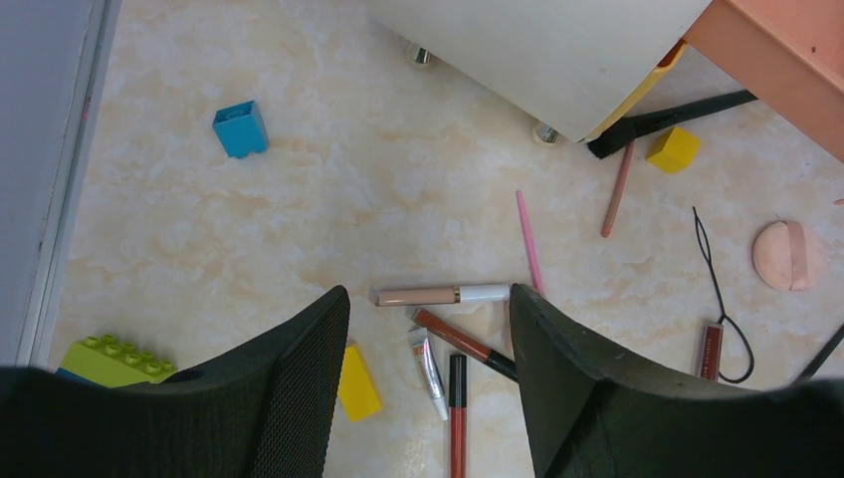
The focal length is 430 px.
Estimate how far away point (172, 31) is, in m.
0.363
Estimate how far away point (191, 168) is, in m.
0.349
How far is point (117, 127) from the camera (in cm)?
35.0
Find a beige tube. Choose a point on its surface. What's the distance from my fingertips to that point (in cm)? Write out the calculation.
Where the fingertips would meet: at (428, 295), depth ≈ 14.9 cm
Beige tube: at (444, 294), depth ≈ 33.3 cm
Ahead = object depth - fingertip depth = 33.3 - 14.9 = 18.4 cm
Right of the fingertips ≈ 1.2 cm
Down from the fingertips ≈ 2.3 cm
Distance = sqrt(ahead^2 + right^2 + down^2) = sqrt(18.4^2 + 1.2^2 + 2.3^2) = 18.6 cm
